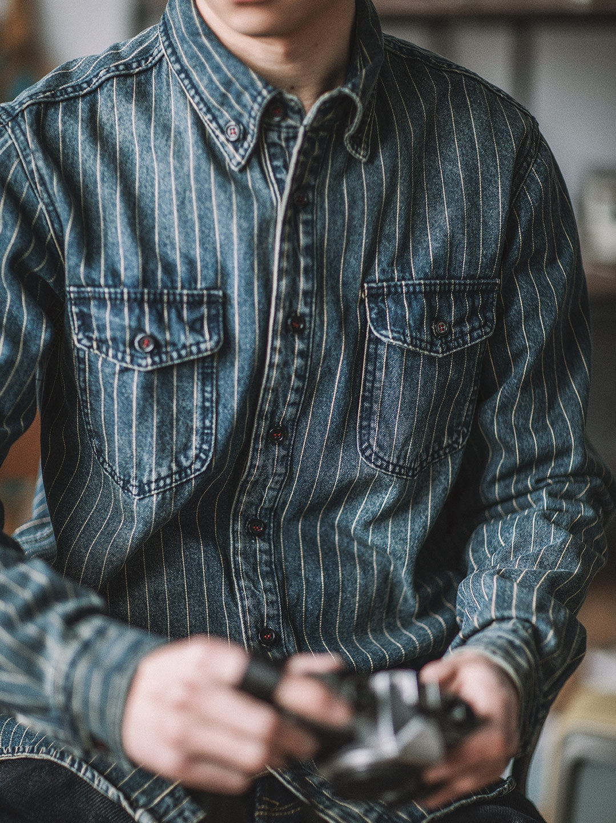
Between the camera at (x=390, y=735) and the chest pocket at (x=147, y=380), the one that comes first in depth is the camera.
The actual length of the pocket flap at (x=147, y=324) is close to 11.9 centimeters.
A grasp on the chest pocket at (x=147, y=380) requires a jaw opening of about 10.9 centimeters.
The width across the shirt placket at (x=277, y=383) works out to 3.1 centimeters.
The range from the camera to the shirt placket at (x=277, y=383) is 107.8 centimeters.
